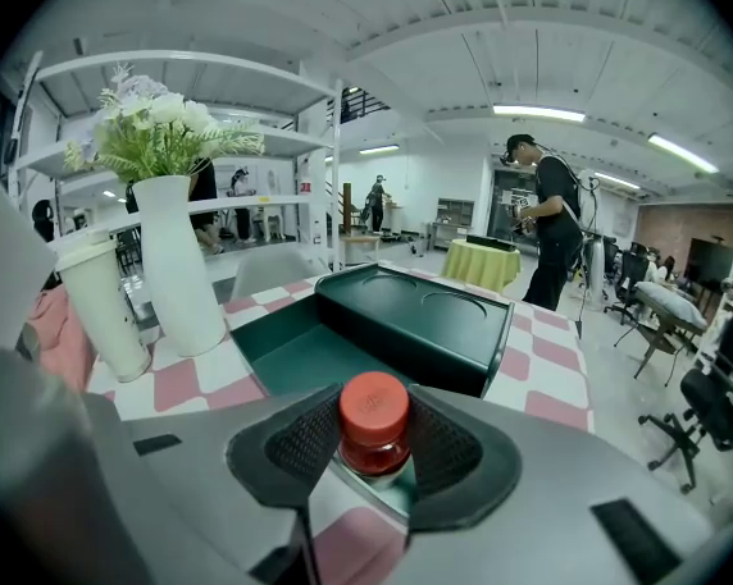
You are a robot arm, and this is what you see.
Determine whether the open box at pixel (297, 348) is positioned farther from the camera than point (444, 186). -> Nope
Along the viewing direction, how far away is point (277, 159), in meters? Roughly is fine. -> 1.50
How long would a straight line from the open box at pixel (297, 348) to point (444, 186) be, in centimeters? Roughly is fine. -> 496
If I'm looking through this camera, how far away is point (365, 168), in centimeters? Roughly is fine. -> 493
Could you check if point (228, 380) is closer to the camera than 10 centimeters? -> Nope
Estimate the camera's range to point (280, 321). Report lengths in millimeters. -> 242
